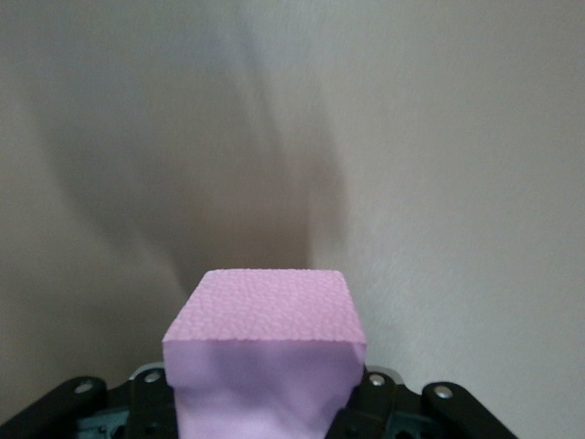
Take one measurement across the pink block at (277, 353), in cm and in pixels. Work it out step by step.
Actual size ≈ 5.9 cm
Edges: (164, 353), (364, 353)
Apparent size = 364 - 164 = 200 px
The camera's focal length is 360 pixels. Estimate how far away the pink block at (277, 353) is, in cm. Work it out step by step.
Distance from the camera = focal length × actual size / apparent size = 360 × 5.9 / 200 = 10.6 cm
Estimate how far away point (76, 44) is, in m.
0.167
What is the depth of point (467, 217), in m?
0.187
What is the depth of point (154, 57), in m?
0.169
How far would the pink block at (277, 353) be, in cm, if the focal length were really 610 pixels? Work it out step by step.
Distance from the camera = focal length × actual size / apparent size = 610 × 5.9 / 200 = 18.0 cm
